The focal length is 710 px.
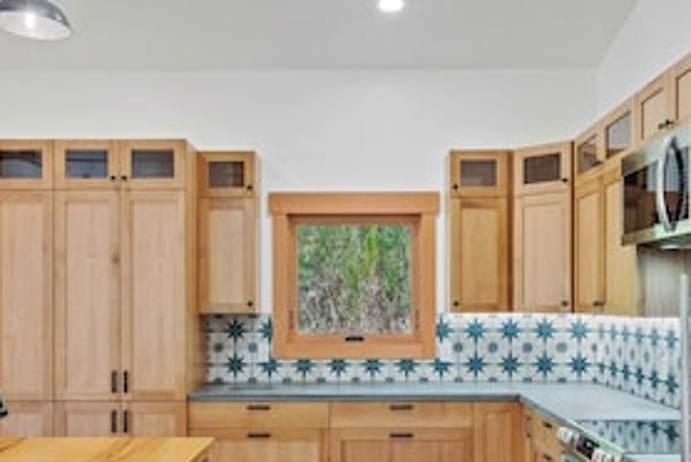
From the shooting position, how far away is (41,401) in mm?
4013

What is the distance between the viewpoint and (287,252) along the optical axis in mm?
4717

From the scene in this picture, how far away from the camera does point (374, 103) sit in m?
4.83

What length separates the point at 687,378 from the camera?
1.69 metres

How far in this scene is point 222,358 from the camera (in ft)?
15.3

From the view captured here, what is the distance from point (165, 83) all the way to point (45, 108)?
2.67ft

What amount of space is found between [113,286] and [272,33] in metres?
1.79

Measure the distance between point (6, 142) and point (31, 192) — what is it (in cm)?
33

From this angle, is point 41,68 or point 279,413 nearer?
point 279,413

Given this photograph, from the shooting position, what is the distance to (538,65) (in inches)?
188

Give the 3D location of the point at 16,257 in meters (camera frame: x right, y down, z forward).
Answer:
(-1.91, 0.17, 4.14)

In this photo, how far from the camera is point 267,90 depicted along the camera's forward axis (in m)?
4.84

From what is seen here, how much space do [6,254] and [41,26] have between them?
191 centimetres

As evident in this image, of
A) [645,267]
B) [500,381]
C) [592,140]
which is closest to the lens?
[645,267]

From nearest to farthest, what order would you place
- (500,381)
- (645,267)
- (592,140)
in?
1. (645,267)
2. (592,140)
3. (500,381)

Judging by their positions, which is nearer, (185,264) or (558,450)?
(558,450)

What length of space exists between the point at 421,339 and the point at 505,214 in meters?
0.98

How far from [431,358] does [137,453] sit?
2694 mm

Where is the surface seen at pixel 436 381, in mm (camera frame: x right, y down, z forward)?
(600, 1008, 4637)

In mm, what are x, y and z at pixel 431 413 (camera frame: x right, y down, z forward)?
(496, 1068, 4036)

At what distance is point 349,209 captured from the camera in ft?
15.4

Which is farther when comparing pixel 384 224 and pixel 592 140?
pixel 384 224

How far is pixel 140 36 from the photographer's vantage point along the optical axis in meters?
4.47
